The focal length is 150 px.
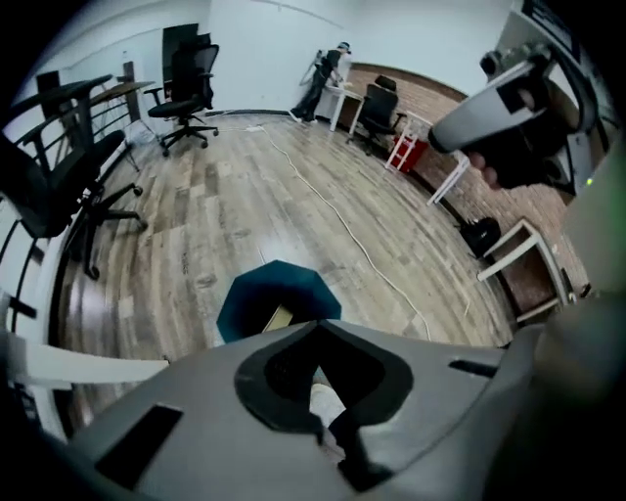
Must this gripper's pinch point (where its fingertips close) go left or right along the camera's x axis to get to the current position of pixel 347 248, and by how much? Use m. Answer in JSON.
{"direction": "right", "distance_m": 0.162}

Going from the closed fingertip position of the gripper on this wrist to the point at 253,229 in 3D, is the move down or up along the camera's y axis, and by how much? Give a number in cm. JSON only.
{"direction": "up", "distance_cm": 14.3}

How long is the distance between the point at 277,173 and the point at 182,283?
88.9cm

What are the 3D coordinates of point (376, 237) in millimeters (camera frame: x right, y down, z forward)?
(370, -67, 845)

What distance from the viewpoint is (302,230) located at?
28.82 inches

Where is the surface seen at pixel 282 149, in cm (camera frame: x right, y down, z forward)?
(-30.8, -95.1, 124.2)

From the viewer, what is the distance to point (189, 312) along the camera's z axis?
0.397 m

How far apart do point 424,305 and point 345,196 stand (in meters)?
0.857

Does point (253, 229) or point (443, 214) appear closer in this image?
point (253, 229)

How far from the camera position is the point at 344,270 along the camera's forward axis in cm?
66.4

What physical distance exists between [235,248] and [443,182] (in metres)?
2.423

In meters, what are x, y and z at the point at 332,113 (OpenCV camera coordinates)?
(0.372, -2.836, 2.461)

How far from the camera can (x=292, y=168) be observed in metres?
1.064

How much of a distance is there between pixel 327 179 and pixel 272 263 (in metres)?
0.992

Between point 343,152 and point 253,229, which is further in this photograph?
point 343,152

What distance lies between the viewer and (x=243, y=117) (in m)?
1.768

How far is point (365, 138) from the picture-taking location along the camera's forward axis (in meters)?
2.186

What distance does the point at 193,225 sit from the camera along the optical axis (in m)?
0.582

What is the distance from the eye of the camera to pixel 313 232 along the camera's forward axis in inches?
29.26

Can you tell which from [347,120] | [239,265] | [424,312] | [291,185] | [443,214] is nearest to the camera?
[239,265]

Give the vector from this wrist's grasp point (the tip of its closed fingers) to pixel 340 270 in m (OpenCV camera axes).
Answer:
(0.112, 0.047, 0.549)

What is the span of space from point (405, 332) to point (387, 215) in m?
0.788

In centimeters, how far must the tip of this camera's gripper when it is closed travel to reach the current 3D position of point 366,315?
54.9

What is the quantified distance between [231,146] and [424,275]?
6.114 feet

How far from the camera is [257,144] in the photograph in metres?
1.215

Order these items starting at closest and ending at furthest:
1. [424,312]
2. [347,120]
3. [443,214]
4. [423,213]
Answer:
1. [424,312]
2. [423,213]
3. [443,214]
4. [347,120]

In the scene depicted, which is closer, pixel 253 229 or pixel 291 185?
pixel 253 229
